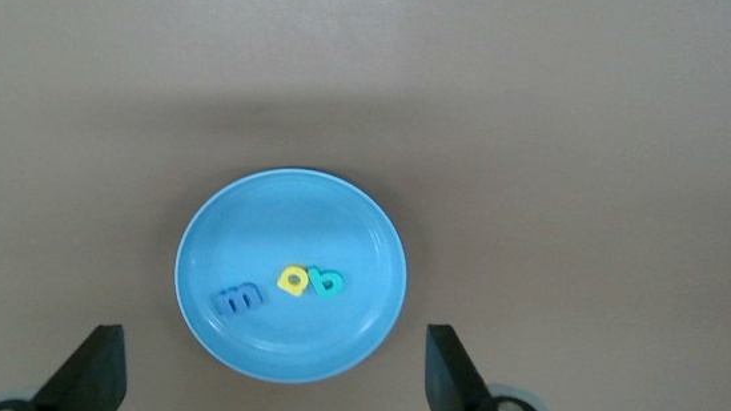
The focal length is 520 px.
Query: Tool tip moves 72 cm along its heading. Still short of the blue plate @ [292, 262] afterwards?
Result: No
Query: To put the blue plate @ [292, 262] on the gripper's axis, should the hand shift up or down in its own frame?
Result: Down
